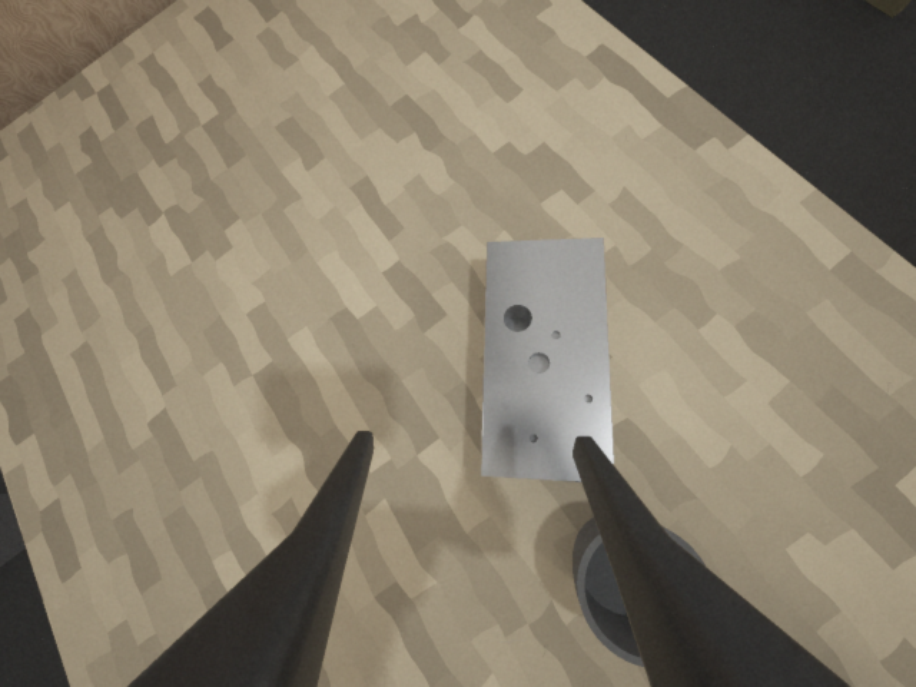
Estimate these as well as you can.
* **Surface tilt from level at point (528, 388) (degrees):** 0°
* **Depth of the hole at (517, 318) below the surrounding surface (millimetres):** 25 millimeters
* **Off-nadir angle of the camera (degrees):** 15°
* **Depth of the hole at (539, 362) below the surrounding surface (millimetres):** 9 millimeters
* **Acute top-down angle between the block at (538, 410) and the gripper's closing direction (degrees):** 89°
